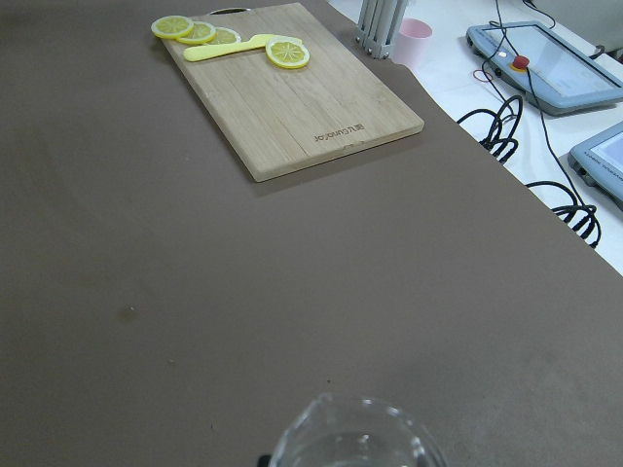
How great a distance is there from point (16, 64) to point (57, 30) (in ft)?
0.306

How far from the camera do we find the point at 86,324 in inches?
14.34

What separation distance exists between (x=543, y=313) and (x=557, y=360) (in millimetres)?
48

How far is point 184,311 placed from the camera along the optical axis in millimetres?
383

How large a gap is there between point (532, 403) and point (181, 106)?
489mm

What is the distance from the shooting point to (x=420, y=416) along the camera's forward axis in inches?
14.00

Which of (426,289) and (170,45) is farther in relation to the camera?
(170,45)

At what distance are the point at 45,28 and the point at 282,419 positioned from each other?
0.611 metres

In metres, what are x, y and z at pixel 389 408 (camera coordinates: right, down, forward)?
(0.061, 0.139, 0.357)

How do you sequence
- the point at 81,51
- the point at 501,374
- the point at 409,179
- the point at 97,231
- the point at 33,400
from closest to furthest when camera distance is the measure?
the point at 33,400 → the point at 501,374 → the point at 97,231 → the point at 409,179 → the point at 81,51

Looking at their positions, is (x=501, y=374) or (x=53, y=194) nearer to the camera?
(x=501, y=374)

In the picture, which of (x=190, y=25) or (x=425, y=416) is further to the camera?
(x=190, y=25)

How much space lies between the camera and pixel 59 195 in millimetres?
442

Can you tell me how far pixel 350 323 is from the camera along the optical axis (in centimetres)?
39.9

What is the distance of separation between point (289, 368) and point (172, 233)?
173mm

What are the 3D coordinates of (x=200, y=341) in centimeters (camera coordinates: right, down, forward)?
(-9.2, 9.0, 36.9)

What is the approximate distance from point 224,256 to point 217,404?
0.137 meters

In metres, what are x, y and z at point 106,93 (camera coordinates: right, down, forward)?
(-0.251, -0.169, 0.548)

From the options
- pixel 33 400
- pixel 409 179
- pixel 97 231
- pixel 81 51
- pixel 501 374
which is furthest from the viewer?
pixel 81 51

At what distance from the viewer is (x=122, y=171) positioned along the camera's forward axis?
18.63 inches

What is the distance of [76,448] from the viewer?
0.309 metres

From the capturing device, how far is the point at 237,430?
1.084 ft

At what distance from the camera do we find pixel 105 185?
1.505 feet
